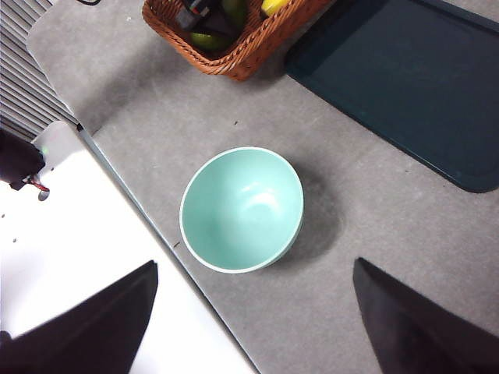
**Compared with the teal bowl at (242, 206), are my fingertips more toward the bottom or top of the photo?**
bottom

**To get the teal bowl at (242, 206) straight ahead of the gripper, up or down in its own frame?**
down

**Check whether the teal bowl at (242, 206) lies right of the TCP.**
no

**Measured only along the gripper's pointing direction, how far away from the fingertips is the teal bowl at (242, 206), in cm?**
23.7 cm

